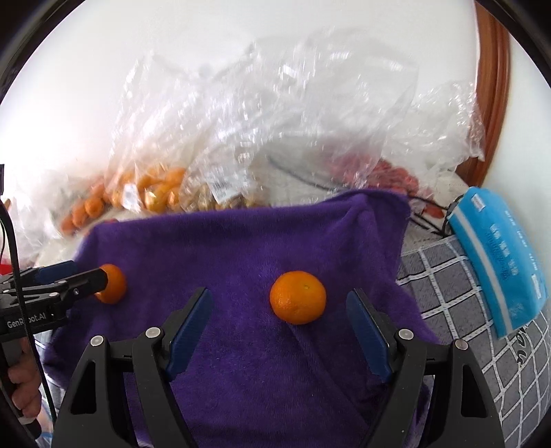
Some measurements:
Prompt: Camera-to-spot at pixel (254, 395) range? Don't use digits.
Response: one hundred sixteen millimetres

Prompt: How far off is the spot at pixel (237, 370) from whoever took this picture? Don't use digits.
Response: one hundred twenty-eight millimetres

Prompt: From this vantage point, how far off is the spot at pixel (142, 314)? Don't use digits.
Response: one hundred fifty-nine millimetres

